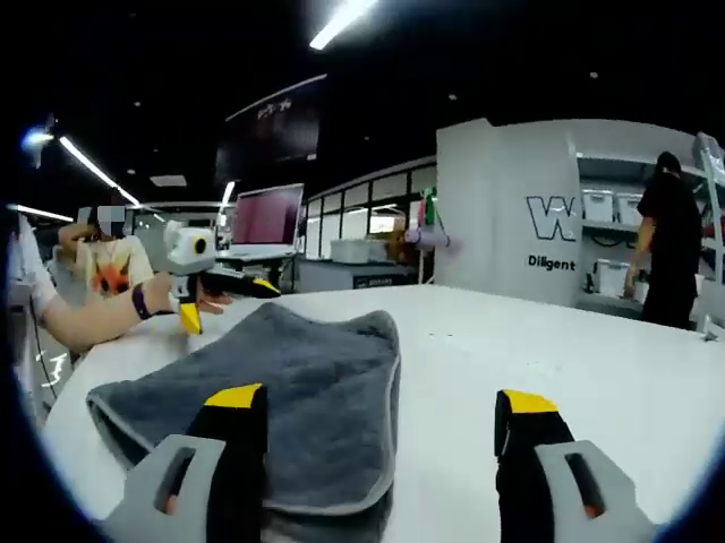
Could you estimate how far pixel (289, 424) is from the camera, in inches? Reply in plain English.
Answer: Pixel (289, 424) has a depth from the camera of 5.5 inches.
camera to pixel (428, 157) distance pls
In inches, please. Reply in plain English.
Answer: From the viewpoint of this photo, pixel (428, 157) is 139.6 inches away.
How far from pixel (419, 430) is pixel (479, 141), in inches? Reply in plain English.
Answer: Measured in 3D, the distance from pixel (479, 141) to pixel (419, 430) is 119.4 inches.
depth of pixel (419, 430)
In inches, please. Reply in plain English.
Answer: In camera coordinates, pixel (419, 430) has a depth of 6.8 inches.
how far away is pixel (288, 93) from the camera in this shot
In inches, please. Reply in plain English.
Answer: Pixel (288, 93) lies at roughly 25.1 inches from the camera.
Is pixel (354, 481) out past 1.7 inches from the camera? Write 1 for yes and 0 for no.
Answer: 1
Estimate the distance between the camera and pixel (344, 482). In inches, please. Reply in plain English.
Answer: Looking through the camera, pixel (344, 482) is about 3.8 inches away.
what depth is pixel (479, 141) at
In inches, please. Reply in plain English.
Answer: The scene depth at pixel (479, 141) is 90.3 inches.
